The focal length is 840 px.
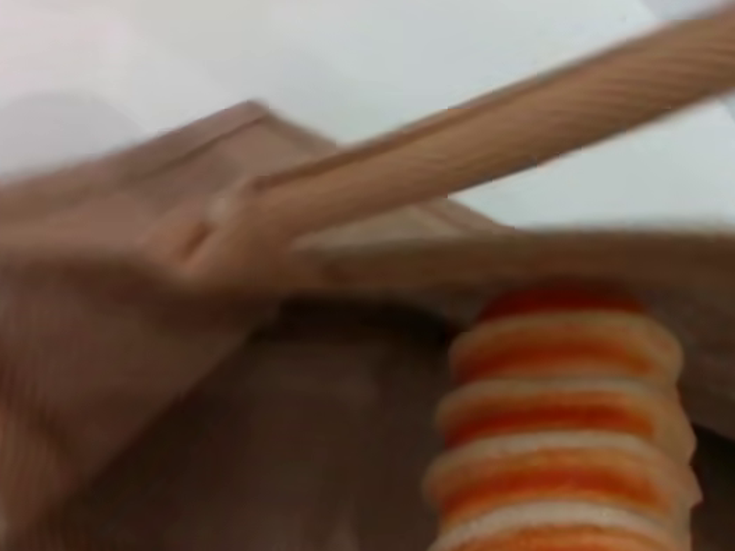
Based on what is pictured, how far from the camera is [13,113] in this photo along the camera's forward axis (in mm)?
362

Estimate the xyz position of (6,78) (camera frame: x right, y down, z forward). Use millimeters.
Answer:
(-160, -87, 377)

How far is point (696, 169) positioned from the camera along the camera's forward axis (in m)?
0.499

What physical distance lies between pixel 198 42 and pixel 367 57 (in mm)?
97

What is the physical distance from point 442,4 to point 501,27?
0.043m

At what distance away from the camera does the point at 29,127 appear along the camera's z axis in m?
0.358

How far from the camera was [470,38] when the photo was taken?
54.5cm

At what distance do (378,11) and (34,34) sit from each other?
21.2 cm

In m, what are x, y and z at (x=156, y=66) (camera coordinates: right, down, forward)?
(-0.104, -0.103, 0.418)

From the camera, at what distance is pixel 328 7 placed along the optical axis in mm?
514

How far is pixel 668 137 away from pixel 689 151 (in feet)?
0.051

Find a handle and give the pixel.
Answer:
(541, 112)

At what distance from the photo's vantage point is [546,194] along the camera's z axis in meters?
0.431

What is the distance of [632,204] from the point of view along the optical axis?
0.447 meters

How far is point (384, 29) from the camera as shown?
1.691ft
